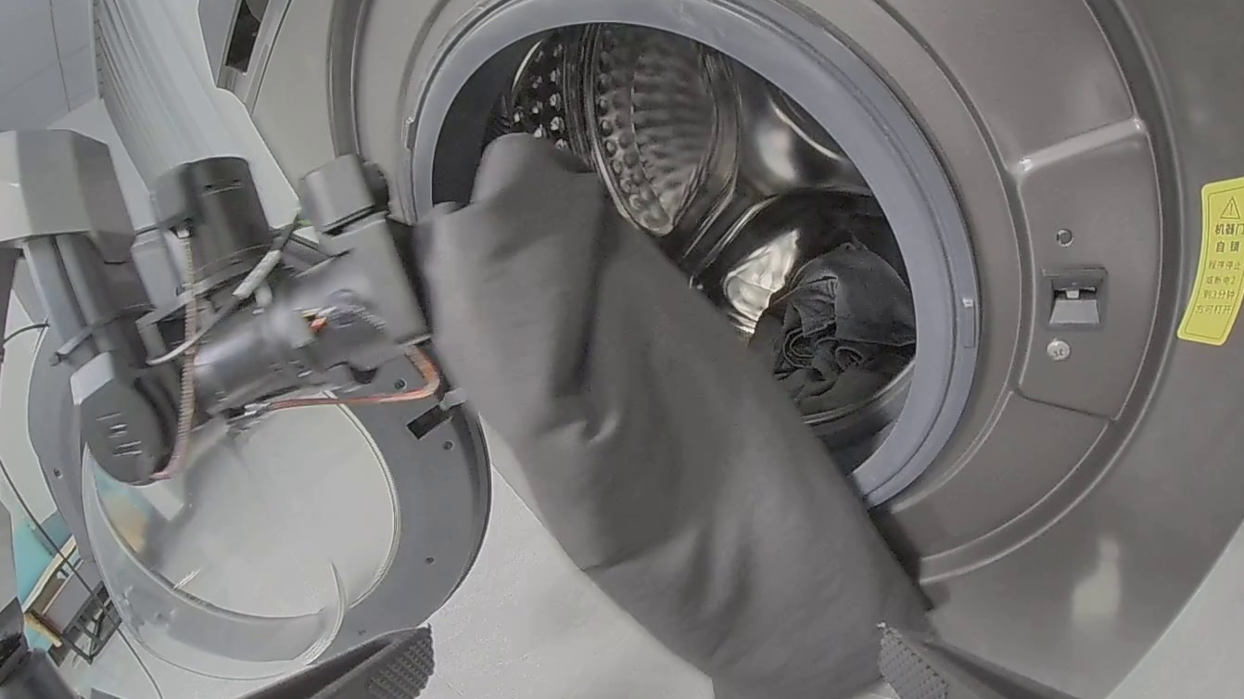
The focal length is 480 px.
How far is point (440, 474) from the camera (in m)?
0.387
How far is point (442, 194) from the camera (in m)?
0.266
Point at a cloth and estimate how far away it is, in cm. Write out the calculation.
Pixel: (666, 460)
Edges: (548, 527), (760, 363)
Span in pixels = sqrt((760 - 548)**2 + (527 - 363)**2) = 268 px
Actual span ~ 11.9 cm
Distance from the camera = focal length * actual span / span in pixels = 480 * 11.9 / 268 = 21.3 cm
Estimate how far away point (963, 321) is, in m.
0.152
